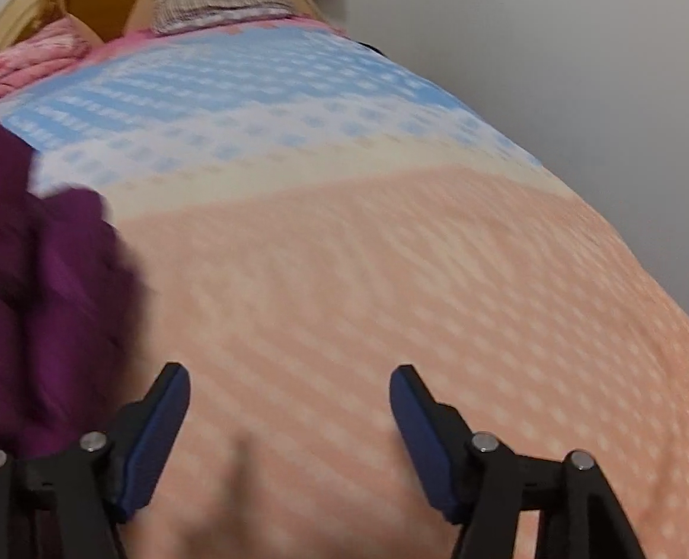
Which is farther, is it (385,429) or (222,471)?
(385,429)

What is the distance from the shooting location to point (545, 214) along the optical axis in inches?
12.69

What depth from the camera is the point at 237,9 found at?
109.3cm

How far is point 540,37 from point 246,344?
143.6 cm

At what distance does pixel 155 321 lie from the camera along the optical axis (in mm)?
202

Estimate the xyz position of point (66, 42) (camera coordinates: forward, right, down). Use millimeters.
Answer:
(848, -1000, -917)

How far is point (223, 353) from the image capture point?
0.19 metres

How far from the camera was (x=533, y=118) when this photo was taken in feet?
3.88

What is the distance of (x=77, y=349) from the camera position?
123 mm

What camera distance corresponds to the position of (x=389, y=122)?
16.39 inches

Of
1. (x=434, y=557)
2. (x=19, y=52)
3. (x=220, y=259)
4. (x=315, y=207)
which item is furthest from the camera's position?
(x=19, y=52)

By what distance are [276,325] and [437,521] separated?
0.451 feet

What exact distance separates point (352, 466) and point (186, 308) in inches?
5.45

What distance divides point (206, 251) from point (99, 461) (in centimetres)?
21.1

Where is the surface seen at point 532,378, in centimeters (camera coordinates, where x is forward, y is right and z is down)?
(18.8, 11.2, 5.7)

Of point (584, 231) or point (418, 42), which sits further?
point (418, 42)

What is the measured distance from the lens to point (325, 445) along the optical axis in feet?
0.51

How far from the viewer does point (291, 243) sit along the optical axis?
0.852 ft

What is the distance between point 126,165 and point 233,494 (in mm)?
371

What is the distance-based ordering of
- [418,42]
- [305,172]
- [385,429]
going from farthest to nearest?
[418,42], [305,172], [385,429]

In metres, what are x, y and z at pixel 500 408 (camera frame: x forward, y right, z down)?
(0.173, 0.085, 0.067)

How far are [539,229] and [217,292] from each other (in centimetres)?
27.2

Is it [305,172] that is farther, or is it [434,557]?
[305,172]
